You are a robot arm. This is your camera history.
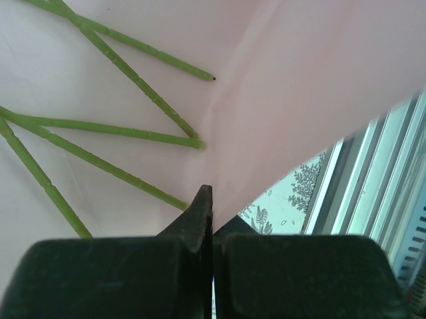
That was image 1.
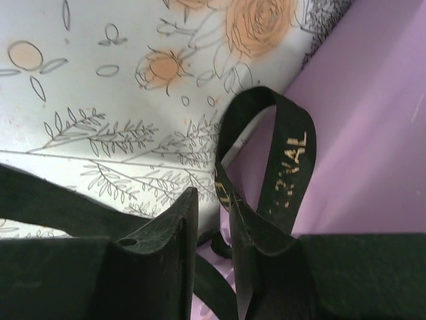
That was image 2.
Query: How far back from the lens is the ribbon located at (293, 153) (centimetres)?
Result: about 13.7 centimeters
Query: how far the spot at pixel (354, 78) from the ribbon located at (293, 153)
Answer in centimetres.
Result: about 4.9 centimeters
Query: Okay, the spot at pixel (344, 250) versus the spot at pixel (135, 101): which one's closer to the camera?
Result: the spot at pixel (344, 250)
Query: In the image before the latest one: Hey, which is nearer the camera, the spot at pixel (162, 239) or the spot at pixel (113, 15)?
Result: the spot at pixel (162, 239)
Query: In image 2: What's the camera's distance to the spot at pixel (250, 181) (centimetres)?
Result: about 16.9 centimeters
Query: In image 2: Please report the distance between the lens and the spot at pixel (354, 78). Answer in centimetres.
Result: about 13.2 centimeters
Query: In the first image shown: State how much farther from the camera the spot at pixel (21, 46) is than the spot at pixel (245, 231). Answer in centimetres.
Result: about 6.2 centimeters
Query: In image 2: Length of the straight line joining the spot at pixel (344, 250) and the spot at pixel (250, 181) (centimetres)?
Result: about 13.7 centimeters
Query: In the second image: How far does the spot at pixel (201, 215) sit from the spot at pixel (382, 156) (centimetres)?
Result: about 13.0 centimeters
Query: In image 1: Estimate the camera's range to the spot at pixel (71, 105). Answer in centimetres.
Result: about 15.8 centimeters
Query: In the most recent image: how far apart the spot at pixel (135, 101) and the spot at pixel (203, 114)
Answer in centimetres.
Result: about 4.0 centimeters
